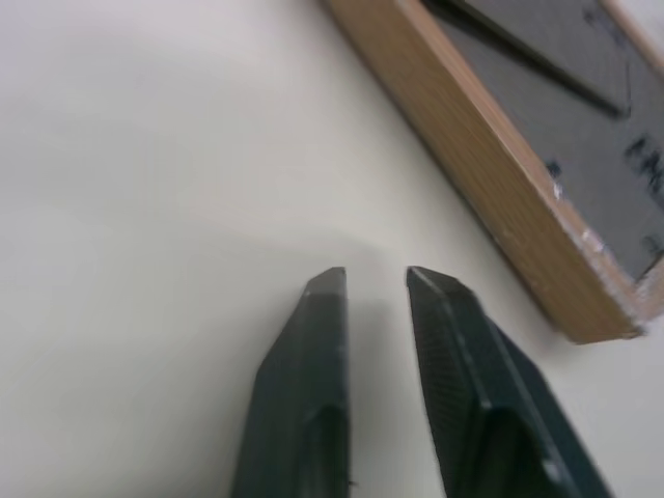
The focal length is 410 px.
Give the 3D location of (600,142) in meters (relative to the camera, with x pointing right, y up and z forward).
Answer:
(0.097, 0.039, 0.147)

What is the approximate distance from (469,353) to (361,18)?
107 millimetres

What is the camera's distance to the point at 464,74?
0.376 ft

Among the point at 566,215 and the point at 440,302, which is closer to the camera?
the point at 440,302

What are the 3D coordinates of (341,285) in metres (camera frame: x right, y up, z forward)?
(0.002, -0.007, 0.078)

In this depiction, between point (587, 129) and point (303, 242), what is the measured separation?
0.379 feet

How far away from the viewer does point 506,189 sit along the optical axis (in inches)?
4.58

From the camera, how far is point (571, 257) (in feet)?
0.364

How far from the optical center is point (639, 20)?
230 millimetres

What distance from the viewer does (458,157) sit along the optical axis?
0.124 m

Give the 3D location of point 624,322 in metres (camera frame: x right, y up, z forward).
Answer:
(0.078, -0.019, 0.108)

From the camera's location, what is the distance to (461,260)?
0.128 m

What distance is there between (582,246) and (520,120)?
45mm

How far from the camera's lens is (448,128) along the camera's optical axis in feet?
0.398

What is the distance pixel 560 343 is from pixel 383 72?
0.105 metres

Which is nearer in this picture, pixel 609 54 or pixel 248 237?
pixel 248 237

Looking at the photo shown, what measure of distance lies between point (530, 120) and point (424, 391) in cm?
9.7

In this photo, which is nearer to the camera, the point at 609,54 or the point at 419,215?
the point at 419,215

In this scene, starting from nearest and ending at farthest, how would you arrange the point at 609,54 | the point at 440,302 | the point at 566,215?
the point at 440,302
the point at 566,215
the point at 609,54

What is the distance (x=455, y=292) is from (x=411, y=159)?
68 mm

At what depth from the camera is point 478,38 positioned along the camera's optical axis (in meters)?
0.135

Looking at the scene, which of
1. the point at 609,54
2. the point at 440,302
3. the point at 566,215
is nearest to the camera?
the point at 440,302

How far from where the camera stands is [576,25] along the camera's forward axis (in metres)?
0.174
